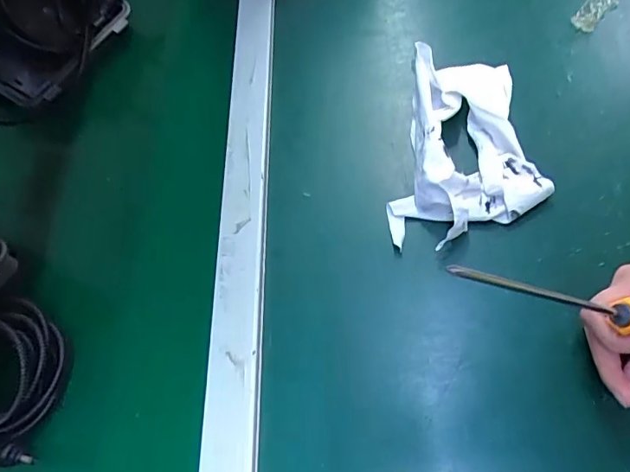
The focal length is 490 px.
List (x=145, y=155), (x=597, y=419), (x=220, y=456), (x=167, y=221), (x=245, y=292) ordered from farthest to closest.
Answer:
(x=167, y=221), (x=145, y=155), (x=245, y=292), (x=220, y=456), (x=597, y=419)

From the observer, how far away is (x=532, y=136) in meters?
0.412

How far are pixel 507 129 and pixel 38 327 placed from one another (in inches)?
16.72

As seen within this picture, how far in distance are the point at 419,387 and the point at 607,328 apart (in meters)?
0.134

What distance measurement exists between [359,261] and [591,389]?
0.192 meters

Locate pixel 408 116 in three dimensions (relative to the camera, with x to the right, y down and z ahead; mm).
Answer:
(86, -110, 444)

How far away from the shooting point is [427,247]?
393 mm

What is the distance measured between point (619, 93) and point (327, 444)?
1.289 ft

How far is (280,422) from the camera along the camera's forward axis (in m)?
0.365

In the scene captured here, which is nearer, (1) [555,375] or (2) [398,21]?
(1) [555,375]

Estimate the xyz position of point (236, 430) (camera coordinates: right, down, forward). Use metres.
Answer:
(-0.057, 0.143, 0.363)

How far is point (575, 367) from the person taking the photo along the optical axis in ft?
1.102

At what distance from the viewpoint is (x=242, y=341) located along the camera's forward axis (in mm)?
389

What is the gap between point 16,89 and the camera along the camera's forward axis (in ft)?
1.827

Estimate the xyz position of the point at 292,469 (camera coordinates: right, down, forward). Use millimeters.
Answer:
(-16, 168, 351)

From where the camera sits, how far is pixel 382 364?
368mm

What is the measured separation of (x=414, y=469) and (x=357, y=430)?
47mm

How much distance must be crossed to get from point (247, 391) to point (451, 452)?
15.4 centimetres

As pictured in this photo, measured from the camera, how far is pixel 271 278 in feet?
1.337

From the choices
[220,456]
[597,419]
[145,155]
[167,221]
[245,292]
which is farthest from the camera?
[167,221]

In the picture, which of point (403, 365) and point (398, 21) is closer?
point (403, 365)

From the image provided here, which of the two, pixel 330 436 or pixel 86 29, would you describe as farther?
pixel 86 29

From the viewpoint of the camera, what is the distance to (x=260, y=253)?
1.374 feet
